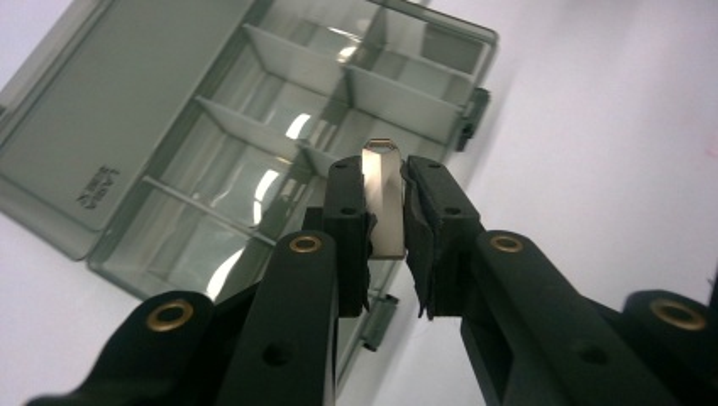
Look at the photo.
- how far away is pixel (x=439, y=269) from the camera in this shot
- It's roughly 8.1 centimetres from the lens.
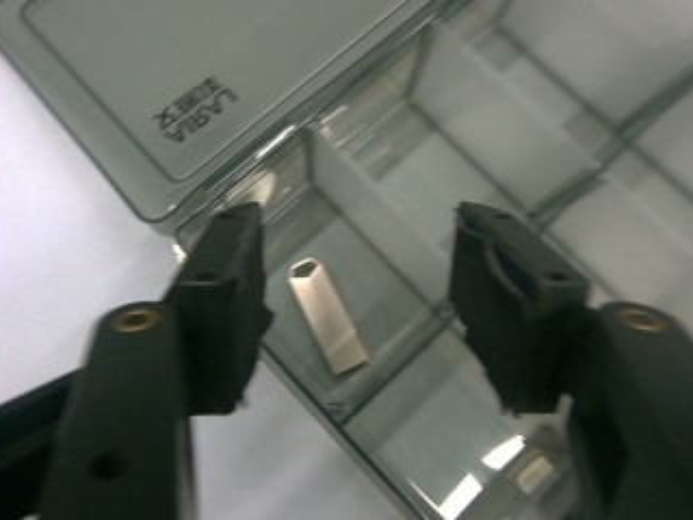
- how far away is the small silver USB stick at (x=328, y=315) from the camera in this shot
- It's roughly 15.4 centimetres from the lens.
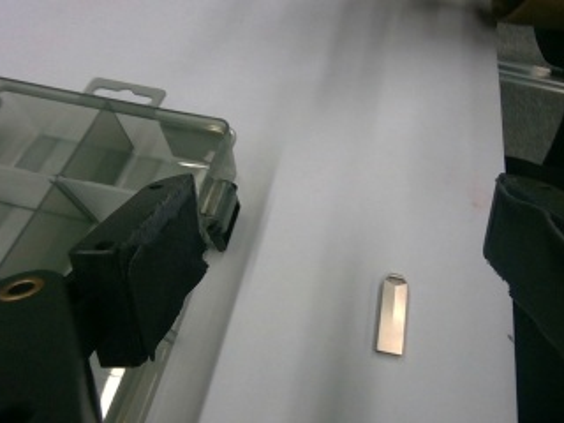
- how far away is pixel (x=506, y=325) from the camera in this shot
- It's roughly 17.4 centimetres from the lens.
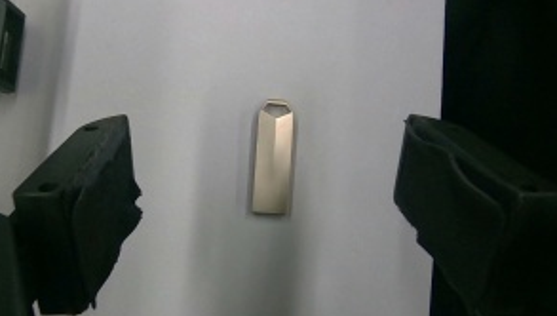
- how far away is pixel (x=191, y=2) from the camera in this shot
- It's roughly 14.3 centimetres from the lens.
